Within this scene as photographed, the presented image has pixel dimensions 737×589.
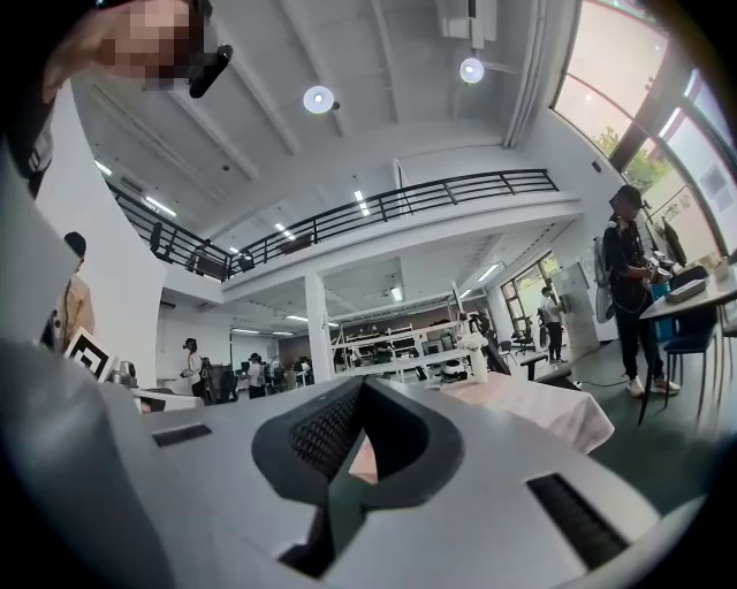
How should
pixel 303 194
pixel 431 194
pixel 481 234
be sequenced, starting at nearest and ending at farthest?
pixel 481 234 → pixel 431 194 → pixel 303 194

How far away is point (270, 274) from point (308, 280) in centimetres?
93.0

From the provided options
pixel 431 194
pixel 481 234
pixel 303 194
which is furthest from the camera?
pixel 303 194

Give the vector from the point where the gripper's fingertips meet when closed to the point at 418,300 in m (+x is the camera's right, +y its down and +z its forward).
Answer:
(0.740, 0.076, 2.264)

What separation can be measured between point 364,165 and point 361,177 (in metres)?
1.56

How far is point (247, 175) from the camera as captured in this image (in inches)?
155.90

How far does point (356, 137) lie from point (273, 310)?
17.981 ft

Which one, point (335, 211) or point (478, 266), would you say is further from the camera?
point (478, 266)

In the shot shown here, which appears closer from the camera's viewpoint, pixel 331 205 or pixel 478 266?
pixel 478 266

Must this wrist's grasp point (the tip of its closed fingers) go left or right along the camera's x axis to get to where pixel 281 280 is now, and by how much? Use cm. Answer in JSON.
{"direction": "left", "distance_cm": 152.1}

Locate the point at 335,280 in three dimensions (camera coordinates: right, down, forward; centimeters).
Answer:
(-68.3, -25.9, 384.5)

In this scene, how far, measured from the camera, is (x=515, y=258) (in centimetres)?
412.2

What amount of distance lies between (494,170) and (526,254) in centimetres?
249.3

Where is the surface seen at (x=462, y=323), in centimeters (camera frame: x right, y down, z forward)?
(127.4, 42.8, 211.5)

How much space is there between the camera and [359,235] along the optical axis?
2.65 metres

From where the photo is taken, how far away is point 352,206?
3.21 meters

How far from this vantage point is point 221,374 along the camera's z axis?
12.079ft

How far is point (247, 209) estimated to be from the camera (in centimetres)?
404.0

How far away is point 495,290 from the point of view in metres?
5.45

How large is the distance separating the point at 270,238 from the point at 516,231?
5328 mm

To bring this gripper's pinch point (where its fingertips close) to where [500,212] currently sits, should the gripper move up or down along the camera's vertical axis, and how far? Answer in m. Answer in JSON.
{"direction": "up", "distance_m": 1.326}

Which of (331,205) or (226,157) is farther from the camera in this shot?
(331,205)

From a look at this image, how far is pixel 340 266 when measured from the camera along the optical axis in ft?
9.10

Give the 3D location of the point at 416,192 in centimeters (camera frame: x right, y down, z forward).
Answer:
(97.3, -192.8, 304.7)

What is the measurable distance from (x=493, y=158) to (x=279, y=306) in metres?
6.89

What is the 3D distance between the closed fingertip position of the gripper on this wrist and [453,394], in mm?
900

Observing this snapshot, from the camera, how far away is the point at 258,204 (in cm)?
395.2
